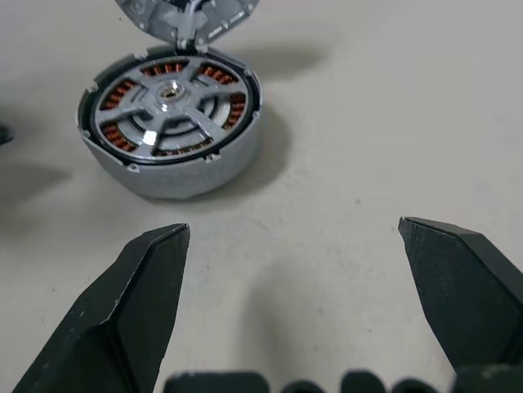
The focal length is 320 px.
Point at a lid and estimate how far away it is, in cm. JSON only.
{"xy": [185, 24], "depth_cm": 18.1}
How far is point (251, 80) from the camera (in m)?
0.173
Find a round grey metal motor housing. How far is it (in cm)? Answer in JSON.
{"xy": [169, 116], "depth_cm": 16.2}
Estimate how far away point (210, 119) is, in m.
0.160
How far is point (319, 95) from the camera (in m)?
0.205
